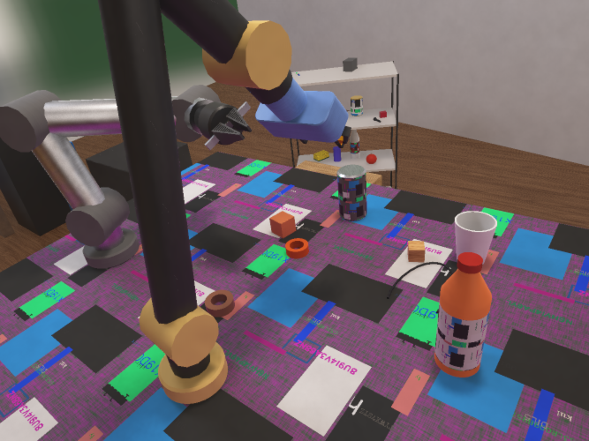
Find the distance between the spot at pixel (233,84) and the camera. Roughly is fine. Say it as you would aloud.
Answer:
five hundred eighty-three millimetres
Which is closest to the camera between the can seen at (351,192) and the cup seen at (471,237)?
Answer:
the cup
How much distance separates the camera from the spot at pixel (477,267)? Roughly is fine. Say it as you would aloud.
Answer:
five hundred seventy-one millimetres
